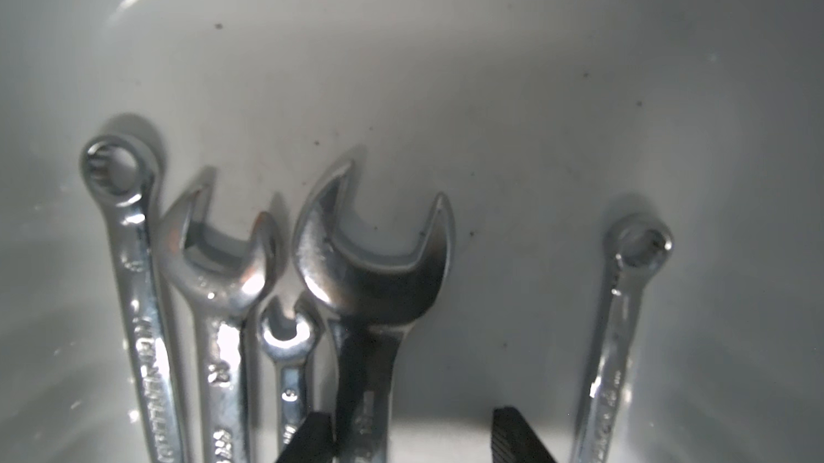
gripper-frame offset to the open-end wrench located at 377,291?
6 millimeters to the left / 33 millimeters up / 8 millimeters forward
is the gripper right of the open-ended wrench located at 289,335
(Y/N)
Y
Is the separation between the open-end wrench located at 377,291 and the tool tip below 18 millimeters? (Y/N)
N
